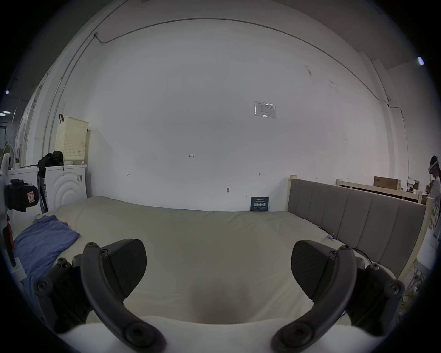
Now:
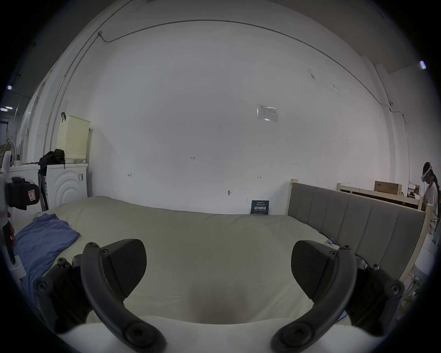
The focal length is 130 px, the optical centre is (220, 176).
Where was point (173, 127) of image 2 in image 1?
[171, 125]
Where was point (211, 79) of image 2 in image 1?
[208, 77]
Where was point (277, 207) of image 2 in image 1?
[277, 204]
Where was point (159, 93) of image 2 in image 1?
[156, 92]
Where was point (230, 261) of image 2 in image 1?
[230, 258]
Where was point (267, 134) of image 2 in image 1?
[265, 131]
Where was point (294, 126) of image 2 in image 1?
[292, 122]
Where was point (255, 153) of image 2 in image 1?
[254, 150]
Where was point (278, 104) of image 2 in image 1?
[276, 100]
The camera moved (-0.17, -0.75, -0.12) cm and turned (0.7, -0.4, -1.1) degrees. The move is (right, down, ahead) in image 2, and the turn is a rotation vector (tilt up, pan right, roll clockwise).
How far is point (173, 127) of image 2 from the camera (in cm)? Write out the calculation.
Same point in image 1: (171, 125)
Lens distortion: too large to triangulate
Estimated depth ≈ 107.7 cm
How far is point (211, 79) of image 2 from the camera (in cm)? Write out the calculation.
Same point in image 1: (208, 77)
Lens distortion: too large to triangulate
Estimated depth ≈ 106.5 cm
